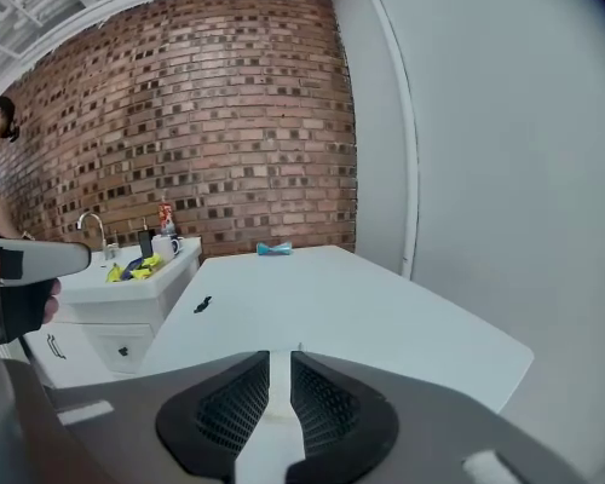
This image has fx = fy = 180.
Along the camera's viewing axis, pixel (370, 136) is 81.8 centimetres out.
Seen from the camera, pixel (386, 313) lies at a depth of 32.6 centimetres.
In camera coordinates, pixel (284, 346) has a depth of 24.4 centimetres.
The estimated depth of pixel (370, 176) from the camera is 87.1 centimetres.
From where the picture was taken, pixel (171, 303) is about 46.3 centimetres away.
